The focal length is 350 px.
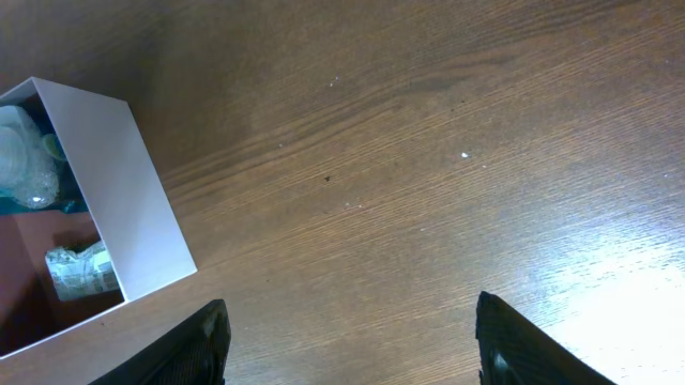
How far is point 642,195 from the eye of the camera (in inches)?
10.83

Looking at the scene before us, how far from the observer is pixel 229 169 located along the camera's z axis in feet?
1.116

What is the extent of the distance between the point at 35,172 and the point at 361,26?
287 mm

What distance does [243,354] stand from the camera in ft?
1.136

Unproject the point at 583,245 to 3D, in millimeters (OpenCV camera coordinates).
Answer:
(202, 45, 285)

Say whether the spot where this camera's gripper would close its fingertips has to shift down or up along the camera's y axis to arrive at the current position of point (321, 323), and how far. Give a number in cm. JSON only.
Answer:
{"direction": "down", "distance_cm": 9.1}

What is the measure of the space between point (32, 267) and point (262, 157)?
0.992ft

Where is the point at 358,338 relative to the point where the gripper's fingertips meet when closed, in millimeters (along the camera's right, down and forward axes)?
(18, 103, 229)

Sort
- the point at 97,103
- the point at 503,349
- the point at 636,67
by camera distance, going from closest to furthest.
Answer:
the point at 503,349 → the point at 636,67 → the point at 97,103

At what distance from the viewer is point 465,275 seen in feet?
0.995

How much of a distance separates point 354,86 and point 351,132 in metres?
0.041

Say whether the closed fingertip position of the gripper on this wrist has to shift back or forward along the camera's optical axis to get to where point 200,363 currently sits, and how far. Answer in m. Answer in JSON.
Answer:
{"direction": "back", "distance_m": 0.017}

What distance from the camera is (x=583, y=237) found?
0.933 feet

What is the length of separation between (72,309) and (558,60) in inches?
21.27

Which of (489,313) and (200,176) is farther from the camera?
(200,176)

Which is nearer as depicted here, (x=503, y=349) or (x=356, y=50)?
(x=503, y=349)

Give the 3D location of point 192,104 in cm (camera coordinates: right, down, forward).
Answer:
(-14.7, -8.7, 34.5)

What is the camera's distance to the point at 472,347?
1.001 ft

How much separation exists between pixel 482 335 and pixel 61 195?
321 millimetres

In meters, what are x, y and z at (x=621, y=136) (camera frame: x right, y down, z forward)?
(0.226, -0.044, 0.276)

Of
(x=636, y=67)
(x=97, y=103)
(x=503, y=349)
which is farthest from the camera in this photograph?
(x=97, y=103)

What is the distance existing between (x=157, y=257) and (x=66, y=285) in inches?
4.83

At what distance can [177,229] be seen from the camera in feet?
1.141

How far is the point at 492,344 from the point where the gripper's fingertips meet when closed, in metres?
0.039

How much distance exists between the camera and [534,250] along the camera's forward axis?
0.292 meters

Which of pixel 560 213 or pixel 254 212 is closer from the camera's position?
pixel 560 213

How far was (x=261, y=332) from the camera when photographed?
1.120 ft
